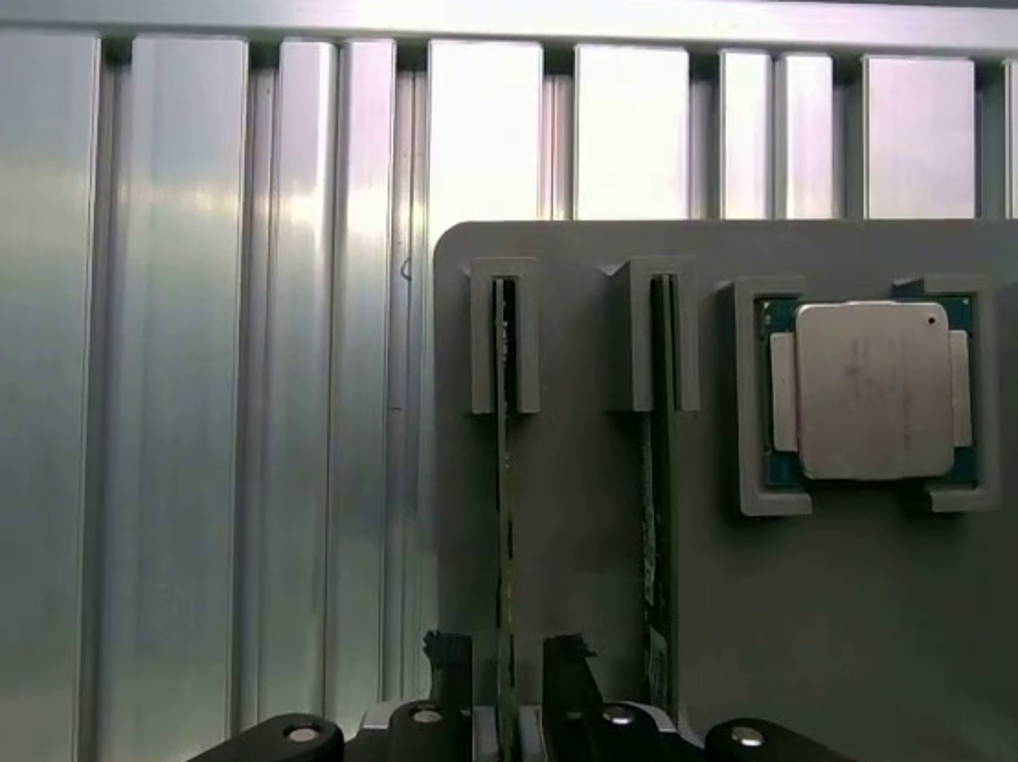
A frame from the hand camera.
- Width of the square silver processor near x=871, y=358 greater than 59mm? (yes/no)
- No
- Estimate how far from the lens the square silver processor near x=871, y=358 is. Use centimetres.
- 17.3cm
